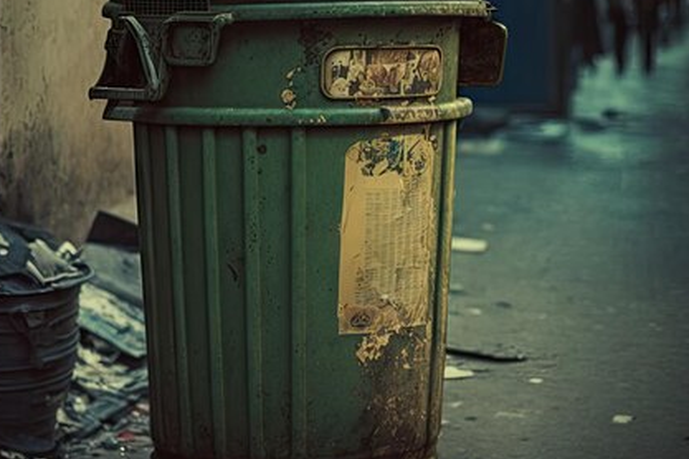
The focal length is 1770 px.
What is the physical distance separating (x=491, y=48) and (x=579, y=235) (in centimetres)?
502

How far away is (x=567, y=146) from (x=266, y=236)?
34.4 feet

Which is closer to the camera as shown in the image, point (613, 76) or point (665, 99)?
point (665, 99)

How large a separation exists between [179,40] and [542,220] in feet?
20.4

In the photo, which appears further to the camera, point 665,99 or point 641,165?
point 665,99

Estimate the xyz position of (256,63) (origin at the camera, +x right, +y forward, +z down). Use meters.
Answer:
(-0.22, 4.41, -0.41)

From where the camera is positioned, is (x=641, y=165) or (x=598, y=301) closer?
(x=598, y=301)

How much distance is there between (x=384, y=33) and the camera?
445cm

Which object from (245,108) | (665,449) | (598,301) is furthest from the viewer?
(598,301)

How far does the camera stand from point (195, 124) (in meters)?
4.45

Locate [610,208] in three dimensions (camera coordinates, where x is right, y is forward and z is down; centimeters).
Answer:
(162, 1086, -13)

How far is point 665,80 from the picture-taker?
23.5 metres

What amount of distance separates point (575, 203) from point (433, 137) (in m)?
6.62

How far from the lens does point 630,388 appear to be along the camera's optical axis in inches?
251

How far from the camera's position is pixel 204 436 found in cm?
469

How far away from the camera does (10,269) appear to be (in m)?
5.24

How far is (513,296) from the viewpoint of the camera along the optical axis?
26.7 feet

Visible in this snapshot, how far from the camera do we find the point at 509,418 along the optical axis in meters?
5.96

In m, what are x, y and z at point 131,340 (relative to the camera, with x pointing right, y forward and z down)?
(-0.79, 6.56, 0.42)

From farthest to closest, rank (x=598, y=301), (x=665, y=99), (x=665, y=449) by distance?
1. (x=665, y=99)
2. (x=598, y=301)
3. (x=665, y=449)

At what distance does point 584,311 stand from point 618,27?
1344 cm

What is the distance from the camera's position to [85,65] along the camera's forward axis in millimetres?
7090

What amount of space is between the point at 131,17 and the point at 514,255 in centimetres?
501
